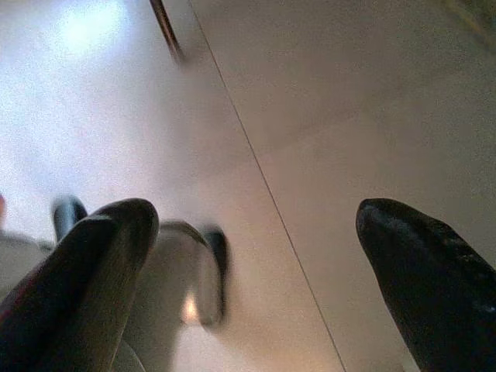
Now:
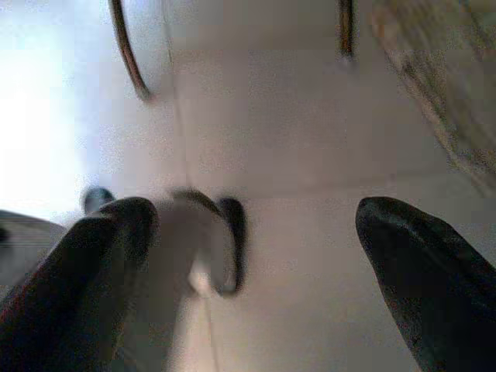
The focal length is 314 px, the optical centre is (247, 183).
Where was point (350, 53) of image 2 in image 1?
out of view
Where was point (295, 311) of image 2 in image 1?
hidden
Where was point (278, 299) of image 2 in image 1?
hidden
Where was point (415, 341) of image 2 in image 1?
on the gripper
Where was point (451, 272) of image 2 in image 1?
on the gripper
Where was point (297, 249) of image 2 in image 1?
[374, 164]
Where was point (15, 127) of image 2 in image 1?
[64, 127]
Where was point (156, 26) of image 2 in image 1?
out of view
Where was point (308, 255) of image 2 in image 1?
[386, 166]
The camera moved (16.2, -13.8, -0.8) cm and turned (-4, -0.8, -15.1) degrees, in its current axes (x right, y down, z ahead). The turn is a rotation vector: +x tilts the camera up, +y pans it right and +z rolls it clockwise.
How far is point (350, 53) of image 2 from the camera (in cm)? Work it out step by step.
Match in image 1: out of view, so can't triangulate
Estimated depth: about 58.2 cm
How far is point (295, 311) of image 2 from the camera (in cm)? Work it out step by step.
Match in image 1: hidden, so can't triangulate
Estimated depth: about 60.3 cm
